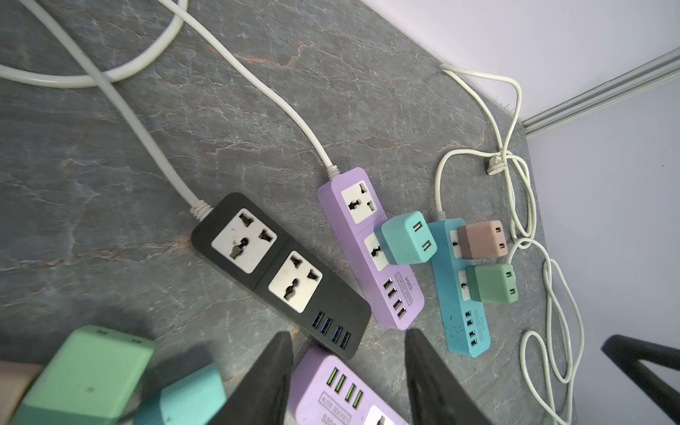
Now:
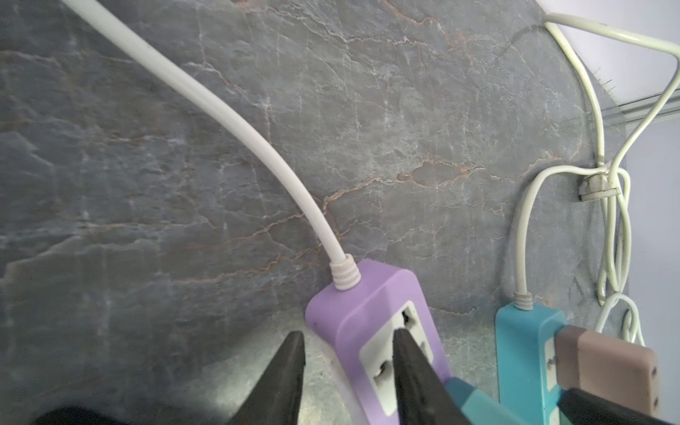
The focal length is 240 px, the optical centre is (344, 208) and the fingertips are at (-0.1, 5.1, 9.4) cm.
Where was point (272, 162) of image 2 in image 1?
[301, 123]
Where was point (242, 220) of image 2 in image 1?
[288, 148]
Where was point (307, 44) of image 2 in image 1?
[311, 81]
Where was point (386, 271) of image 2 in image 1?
[350, 169]
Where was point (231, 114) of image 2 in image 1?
[284, 103]
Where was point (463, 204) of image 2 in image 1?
[397, 160]
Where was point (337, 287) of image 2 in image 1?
[330, 178]
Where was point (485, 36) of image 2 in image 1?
[403, 77]
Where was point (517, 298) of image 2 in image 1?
[437, 215]
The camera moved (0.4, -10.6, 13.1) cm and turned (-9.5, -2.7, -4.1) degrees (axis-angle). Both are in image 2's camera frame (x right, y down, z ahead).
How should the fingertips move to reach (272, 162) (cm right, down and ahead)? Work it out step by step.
In image 1: (301, 123)
Lens distortion: small, but non-square pixels can throw off triangulation
Depth ≈ 9.9 cm
Right of the camera = (x - centre x) × depth / focal length = (272 - 344) × 9.9 / 240 = -3.0 cm
Down from the camera = (y - centre y) × depth / focal length = (162 - 208) × 9.9 / 240 = -1.9 cm
Offset = (right, down, depth) - fingertips = (-3.0, -1.9, 9.9) - (-0.1, 5.1, 9.4) = (-2.9, -7.0, 0.5) cm
Would closing now pinch that exact spot? no
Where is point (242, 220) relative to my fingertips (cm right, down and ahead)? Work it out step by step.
In image 1: (288, 148)
Lens distortion: small, but non-square pixels can throw off triangulation
Depth ≈ 10.5 cm
Right of the camera = (x - centre x) × depth / focal length = (242 - 344) × 10.5 / 240 = -4.5 cm
Down from the camera = (y - centre y) × depth / focal length = (220 - 208) × 10.5 / 240 = 0.5 cm
Offset = (right, down, depth) - fingertips = (-4.5, 0.5, 10.5) - (-0.1, 5.1, 9.4) = (-4.4, -4.6, 1.1) cm
Would closing now pinch that exact spot? no
